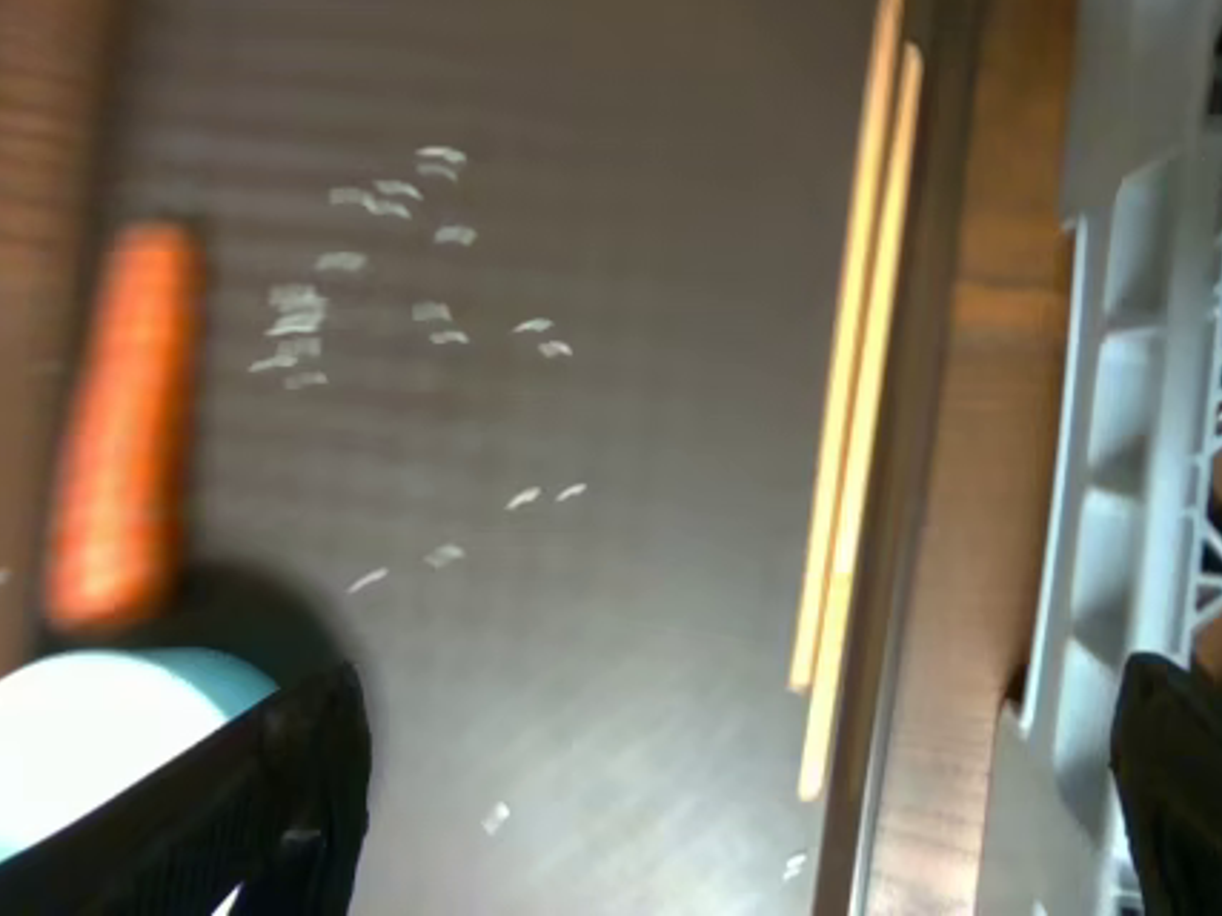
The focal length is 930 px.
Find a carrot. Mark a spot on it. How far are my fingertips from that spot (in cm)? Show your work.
Where the fingertips would meet: at (744, 736), depth ≈ 9.5 cm
Carrot: at (121, 445), depth ≈ 30.4 cm
Ahead = object depth - fingertip depth = 30.4 - 9.5 = 20.9 cm
Right of the fingertips ≈ -20.6 cm
Down from the fingertips ≈ -1.8 cm
Total distance = √(ahead² + right² + down²) = √(20.9² + (-20.6)² + (-1.8)²) = 29.4 cm
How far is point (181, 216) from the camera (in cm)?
32.3
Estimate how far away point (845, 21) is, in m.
0.299
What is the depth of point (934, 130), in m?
0.295
